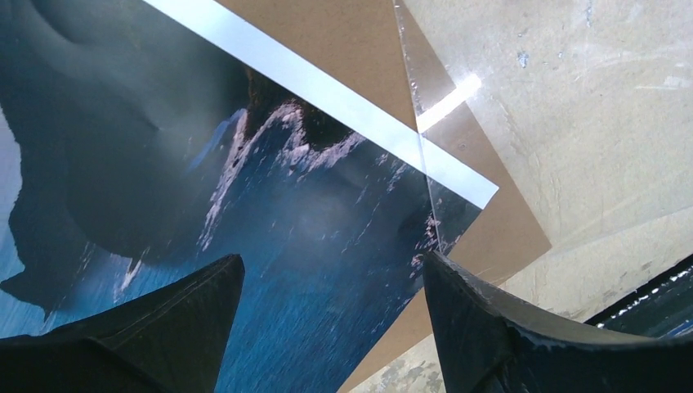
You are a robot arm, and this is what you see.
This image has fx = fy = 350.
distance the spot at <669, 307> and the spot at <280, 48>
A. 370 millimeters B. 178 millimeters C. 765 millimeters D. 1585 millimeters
A. 370 millimeters
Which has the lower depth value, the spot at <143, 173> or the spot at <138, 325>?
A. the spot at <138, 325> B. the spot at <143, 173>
A. the spot at <138, 325>
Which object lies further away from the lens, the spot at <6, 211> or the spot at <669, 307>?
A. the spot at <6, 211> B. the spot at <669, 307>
B. the spot at <669, 307>
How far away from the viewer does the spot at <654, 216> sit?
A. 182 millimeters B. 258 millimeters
B. 258 millimeters
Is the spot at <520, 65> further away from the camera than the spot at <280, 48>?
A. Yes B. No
A. Yes
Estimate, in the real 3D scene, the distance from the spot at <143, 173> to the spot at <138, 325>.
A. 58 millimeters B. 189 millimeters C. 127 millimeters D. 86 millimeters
C. 127 millimeters
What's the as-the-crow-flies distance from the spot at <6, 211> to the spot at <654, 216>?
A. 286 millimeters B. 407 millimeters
B. 407 millimeters
